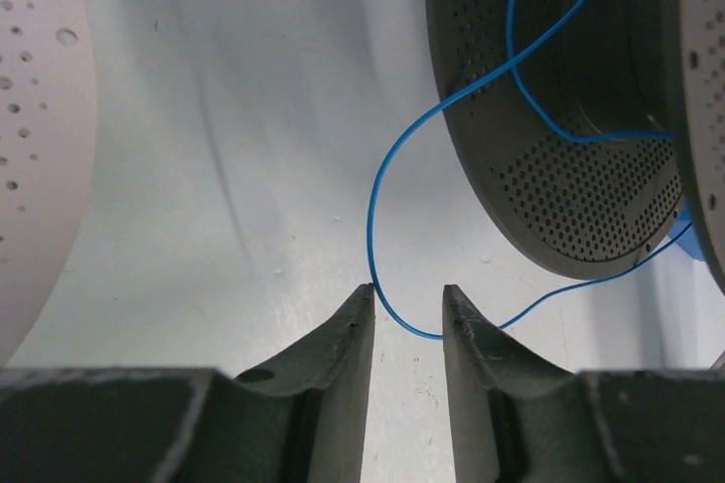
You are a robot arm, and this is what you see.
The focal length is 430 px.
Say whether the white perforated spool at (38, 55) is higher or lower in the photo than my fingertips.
higher
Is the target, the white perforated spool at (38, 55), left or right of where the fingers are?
left
